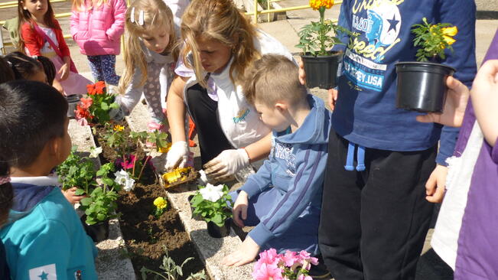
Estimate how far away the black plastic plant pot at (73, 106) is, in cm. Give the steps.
Edge pixels: (74, 94), (74, 118)
True size: about 18.0 cm
Apparent size = 118 - 94 = 24 px
Focal length: about 490 px
Distance from the camera = focal length * true size / apparent size = 490 * 18.0 / 24 = 367.5 cm
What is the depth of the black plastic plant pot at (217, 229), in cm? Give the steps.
Edge pixels: (207, 229), (230, 229)
True size: about 12.0 cm
Apparent size = 230 - 207 = 23 px
Distance from the camera = focal length * true size / apparent size = 490 * 12.0 / 23 = 255.7 cm
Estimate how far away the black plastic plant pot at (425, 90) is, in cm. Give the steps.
Edge pixels: (395, 70), (454, 70)
True size: about 18.2 cm
Apparent size = 454 - 395 = 59 px
Distance from the camera = focal length * true size / apparent size = 490 * 18.2 / 59 = 151.2 cm
